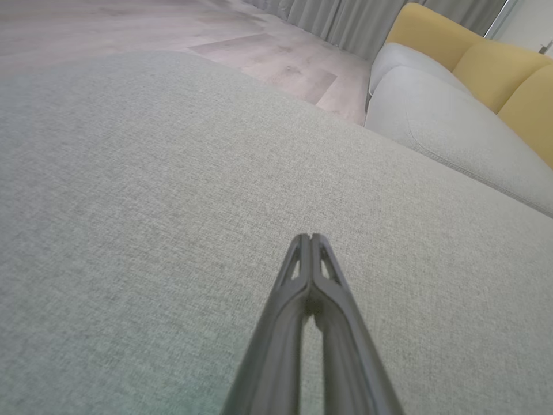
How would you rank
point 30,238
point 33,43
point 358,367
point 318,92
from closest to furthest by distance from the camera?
point 358,367 < point 30,238 < point 33,43 < point 318,92

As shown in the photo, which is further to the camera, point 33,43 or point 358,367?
point 33,43

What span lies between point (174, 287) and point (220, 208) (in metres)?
0.060

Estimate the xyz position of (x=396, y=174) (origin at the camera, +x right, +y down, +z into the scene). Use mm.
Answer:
(129, -36, 294)

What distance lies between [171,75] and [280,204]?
0.223m

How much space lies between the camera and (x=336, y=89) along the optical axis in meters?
1.884

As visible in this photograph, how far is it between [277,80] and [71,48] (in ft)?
3.019

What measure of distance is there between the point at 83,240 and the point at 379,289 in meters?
0.169

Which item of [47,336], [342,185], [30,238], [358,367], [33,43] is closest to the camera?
[358,367]

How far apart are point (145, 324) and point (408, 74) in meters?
1.350

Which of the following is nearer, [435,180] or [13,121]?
[13,121]

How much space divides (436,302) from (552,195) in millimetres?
646

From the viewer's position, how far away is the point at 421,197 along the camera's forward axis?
10.64 inches

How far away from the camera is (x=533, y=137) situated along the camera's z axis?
1003 mm

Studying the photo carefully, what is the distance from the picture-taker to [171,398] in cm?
11.6

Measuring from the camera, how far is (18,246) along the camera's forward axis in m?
0.143

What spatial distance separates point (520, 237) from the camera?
268 mm

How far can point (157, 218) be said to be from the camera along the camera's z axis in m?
0.173

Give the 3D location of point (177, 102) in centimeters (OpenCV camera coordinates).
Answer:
(-9.2, -9.8, 28.0)

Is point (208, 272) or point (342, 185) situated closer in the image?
point (208, 272)

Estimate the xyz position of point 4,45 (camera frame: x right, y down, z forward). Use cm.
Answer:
(-91.6, -54.7, 101.7)

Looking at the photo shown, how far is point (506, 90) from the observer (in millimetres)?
1352

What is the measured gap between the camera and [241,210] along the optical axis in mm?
193
